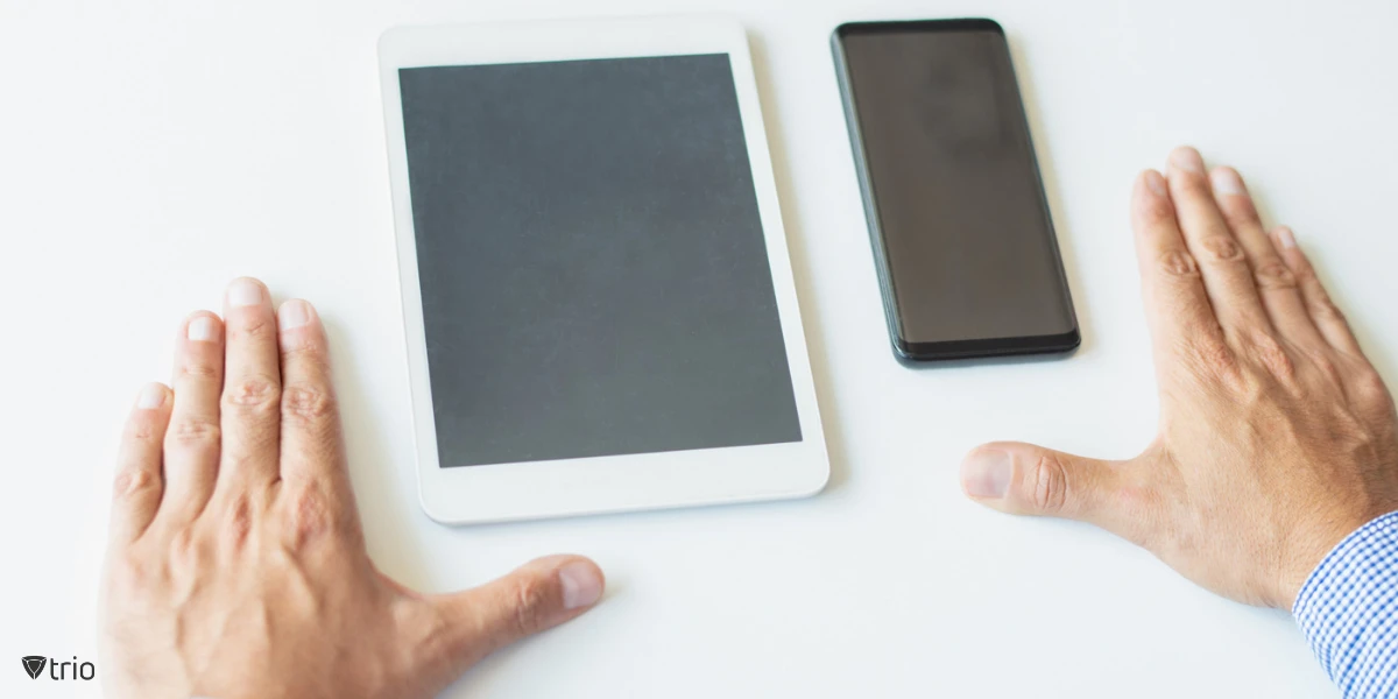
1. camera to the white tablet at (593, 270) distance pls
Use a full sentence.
Seen from the camera, the white tablet at (593, 270) lies at a depth of 58.8cm.
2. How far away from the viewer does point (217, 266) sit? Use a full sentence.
Measured from the camera, point (217, 266) is 59.0cm away.
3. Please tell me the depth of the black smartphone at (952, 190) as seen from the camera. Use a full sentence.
The black smartphone at (952, 190) lies at roughly 61.8cm from the camera.
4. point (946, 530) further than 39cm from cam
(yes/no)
Yes.
